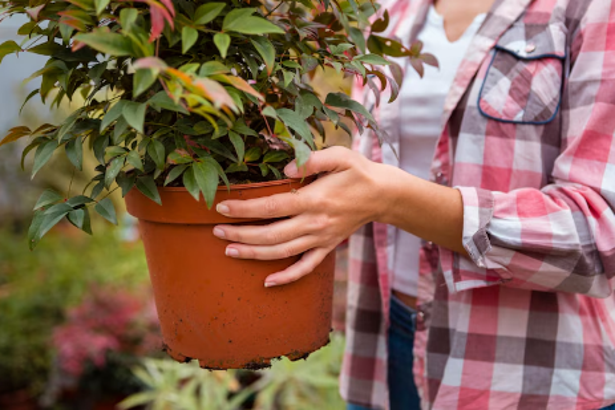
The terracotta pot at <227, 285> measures 8.7 in across.
